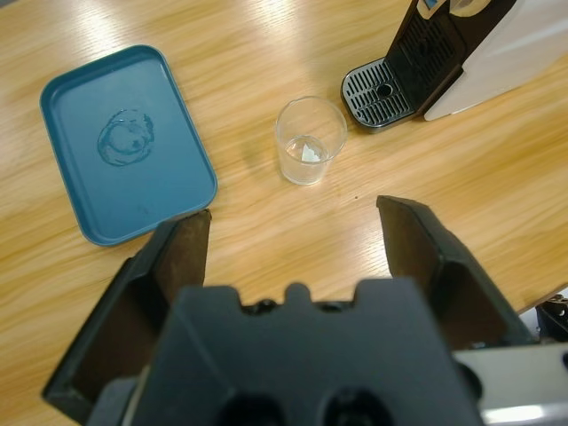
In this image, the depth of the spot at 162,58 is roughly 0.339 metres.
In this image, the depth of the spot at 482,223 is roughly 0.341 metres.
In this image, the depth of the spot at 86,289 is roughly 0.316 metres.
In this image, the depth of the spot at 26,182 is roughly 0.329 metres.
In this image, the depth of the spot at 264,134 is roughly 0.346 metres.
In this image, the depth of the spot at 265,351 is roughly 0.046 metres.
